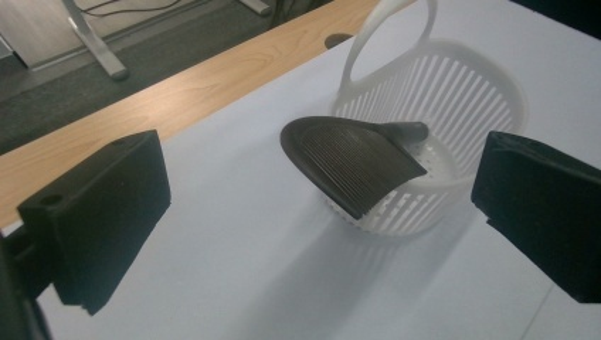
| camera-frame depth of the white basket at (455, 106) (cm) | 24.9 |
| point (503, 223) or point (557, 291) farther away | point (557, 291) |
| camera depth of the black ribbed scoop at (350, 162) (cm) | 12.9 |
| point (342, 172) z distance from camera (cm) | 11.7 |
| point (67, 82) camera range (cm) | 123.0 |
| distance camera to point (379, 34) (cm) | 38.8 |
